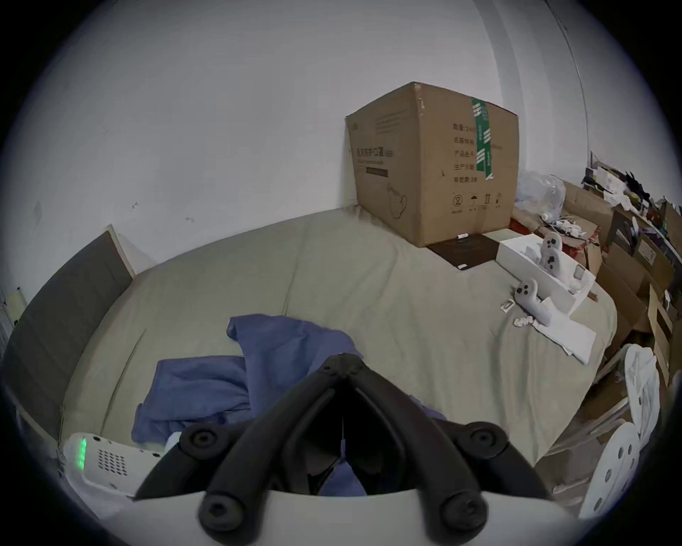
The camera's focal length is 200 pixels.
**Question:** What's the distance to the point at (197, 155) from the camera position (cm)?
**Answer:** ~71.9 centimetres

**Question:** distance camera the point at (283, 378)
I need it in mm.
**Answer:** ~281 millimetres

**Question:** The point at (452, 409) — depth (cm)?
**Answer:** ~21.2 centimetres

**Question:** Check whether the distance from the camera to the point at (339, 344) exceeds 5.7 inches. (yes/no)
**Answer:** yes

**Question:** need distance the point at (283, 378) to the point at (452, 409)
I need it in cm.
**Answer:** ~25.6 centimetres

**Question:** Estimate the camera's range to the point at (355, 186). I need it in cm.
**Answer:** ~104.8 centimetres

